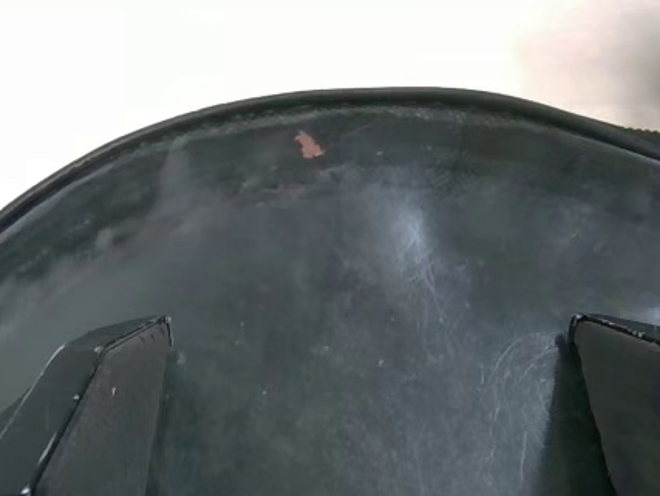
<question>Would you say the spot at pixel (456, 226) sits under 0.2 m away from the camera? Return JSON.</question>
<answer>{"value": true}</answer>
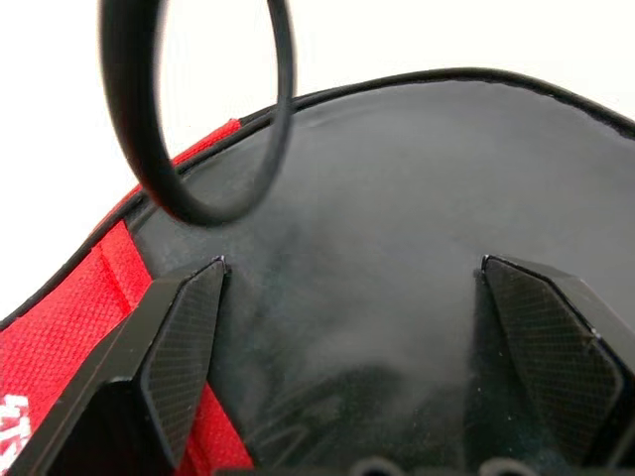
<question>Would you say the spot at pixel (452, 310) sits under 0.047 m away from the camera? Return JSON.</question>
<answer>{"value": false}</answer>
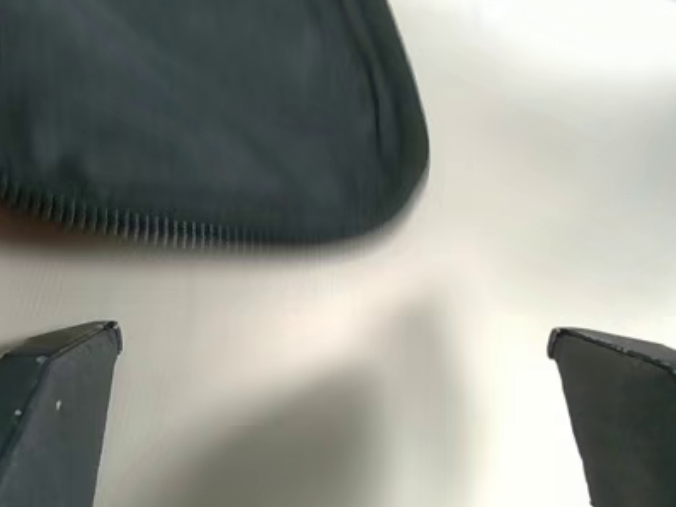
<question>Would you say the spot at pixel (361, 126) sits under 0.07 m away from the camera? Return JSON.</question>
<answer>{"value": false}</answer>
